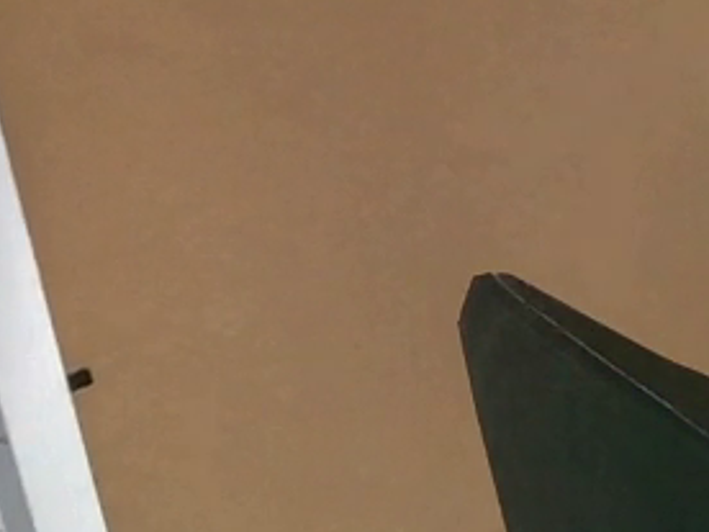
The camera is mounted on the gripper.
Say the depth of the surface at (42,409).
0.277 metres

Estimate depth: the surface at (119,373).
0.290 metres

What depth does the camera see the surface at (450,132) at?
0.309 metres

What is the distance between the surface at (42,409) and the surface at (509,463), measured point to point?
0.170 metres

What depth would a depth sensor at the camera report for the surface at (509,463)?
0.138 metres

Which is farther out, the surface at (669,448) or the surface at (409,381)?
the surface at (409,381)

Calculate the distance from the surface at (119,373) to the surface at (450,132).
0.111 metres

